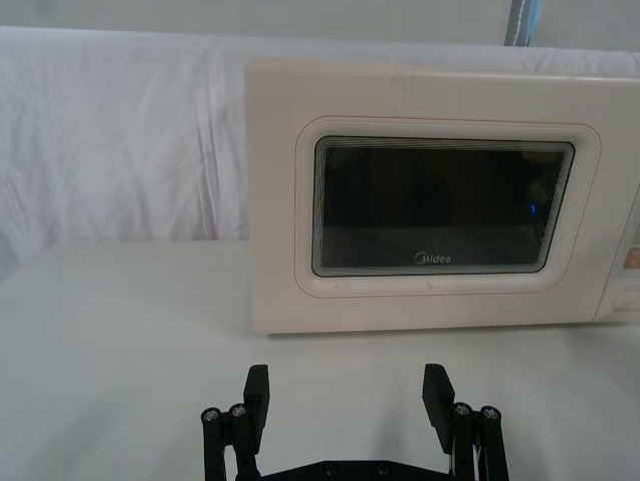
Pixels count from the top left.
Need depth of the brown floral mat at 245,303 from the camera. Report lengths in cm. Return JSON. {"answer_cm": null}
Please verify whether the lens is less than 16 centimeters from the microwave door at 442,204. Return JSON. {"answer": false}
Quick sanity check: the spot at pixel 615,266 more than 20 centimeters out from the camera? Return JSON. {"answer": true}
